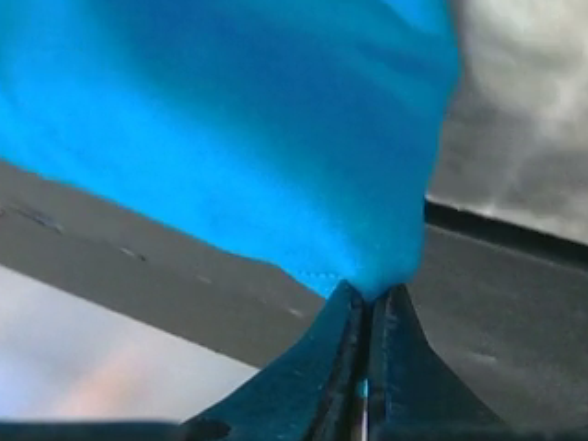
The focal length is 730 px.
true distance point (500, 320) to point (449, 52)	3 in
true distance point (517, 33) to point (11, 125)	4 in
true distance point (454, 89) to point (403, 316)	2 in
